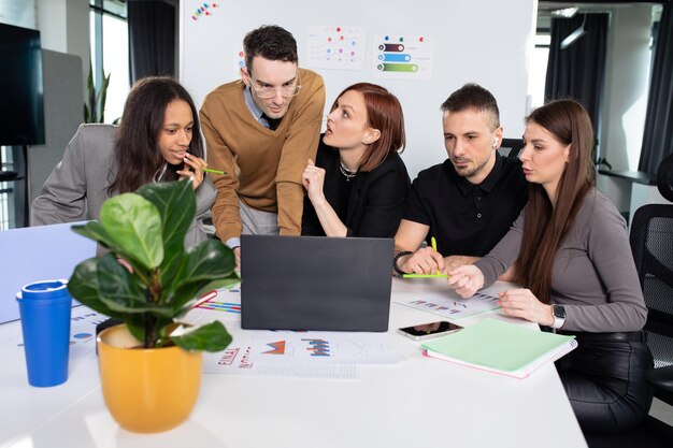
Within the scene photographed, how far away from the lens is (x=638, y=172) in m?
6.86

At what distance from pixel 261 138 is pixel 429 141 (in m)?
1.45

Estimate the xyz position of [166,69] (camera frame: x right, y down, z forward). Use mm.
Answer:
(-2388, -2170, 8188)

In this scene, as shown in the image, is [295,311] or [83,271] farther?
[295,311]

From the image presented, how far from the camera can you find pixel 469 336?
122 cm

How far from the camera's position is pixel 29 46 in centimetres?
411

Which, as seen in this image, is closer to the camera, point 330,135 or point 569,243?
point 569,243

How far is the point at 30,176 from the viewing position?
437 cm

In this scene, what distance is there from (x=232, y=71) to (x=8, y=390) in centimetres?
277

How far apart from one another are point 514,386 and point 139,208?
0.69 m

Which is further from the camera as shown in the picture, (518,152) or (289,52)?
(518,152)

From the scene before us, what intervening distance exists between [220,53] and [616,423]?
2.88 m

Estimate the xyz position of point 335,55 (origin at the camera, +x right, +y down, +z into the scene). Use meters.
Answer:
(0.00, -0.97, 3.37)

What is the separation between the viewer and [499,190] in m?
2.12

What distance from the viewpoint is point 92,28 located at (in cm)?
705

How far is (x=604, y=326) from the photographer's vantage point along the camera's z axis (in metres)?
1.48

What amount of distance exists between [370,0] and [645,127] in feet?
16.2

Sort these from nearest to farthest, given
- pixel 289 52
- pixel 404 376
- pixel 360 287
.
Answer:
pixel 404 376 < pixel 360 287 < pixel 289 52

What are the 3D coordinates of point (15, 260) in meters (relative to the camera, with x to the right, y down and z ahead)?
(-0.66, 0.08, 1.20)

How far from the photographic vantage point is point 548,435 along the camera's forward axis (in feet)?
2.77

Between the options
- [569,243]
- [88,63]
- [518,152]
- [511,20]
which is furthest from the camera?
[88,63]

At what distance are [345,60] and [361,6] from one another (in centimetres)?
31

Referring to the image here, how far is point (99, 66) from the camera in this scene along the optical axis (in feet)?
23.6
